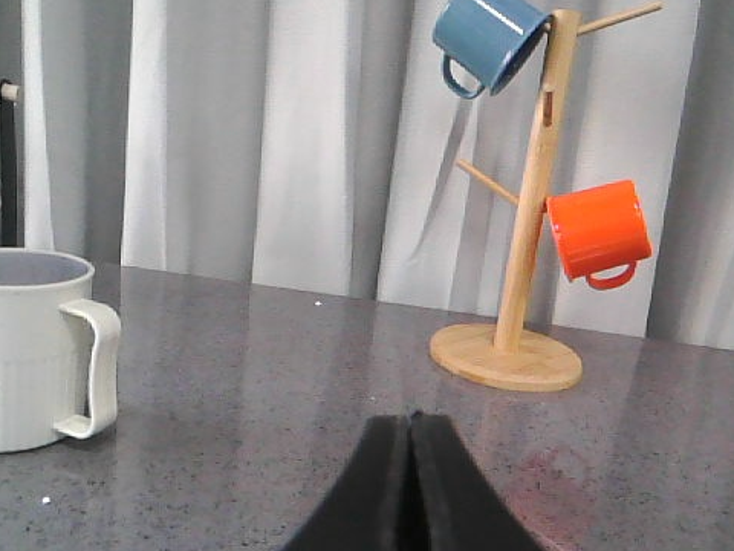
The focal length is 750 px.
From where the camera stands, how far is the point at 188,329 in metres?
0.645

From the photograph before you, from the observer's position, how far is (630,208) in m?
0.574

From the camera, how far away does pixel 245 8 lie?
75.1 centimetres

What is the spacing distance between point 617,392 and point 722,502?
0.162m

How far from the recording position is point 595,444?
1.668 feet

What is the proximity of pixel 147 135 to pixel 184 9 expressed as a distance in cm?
12.6

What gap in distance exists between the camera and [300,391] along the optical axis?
0.548 meters

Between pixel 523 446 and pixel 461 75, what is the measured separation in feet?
1.107

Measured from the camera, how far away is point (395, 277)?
77.9cm

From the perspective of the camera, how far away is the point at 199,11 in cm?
74.8

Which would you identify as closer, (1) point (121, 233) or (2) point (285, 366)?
(2) point (285, 366)

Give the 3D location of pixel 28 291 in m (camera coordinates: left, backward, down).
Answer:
(0.173, -0.399, 0.008)

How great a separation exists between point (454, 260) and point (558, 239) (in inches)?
7.40

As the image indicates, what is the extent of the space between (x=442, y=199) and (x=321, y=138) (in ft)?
0.437

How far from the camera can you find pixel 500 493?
433 millimetres

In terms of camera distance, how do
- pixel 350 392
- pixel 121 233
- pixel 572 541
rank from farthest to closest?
pixel 121 233, pixel 350 392, pixel 572 541

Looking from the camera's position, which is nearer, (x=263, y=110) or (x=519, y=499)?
(x=519, y=499)

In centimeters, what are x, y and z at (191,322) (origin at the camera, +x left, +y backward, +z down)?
(15.1, -66.2, 4.1)

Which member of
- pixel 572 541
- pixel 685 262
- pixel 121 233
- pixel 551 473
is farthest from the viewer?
pixel 121 233

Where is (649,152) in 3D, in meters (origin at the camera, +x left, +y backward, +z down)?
(-0.266, -0.702, -0.116)

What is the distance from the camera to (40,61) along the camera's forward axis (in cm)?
75.9

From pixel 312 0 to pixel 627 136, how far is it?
1.058 ft

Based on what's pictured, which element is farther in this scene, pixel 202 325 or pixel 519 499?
pixel 202 325
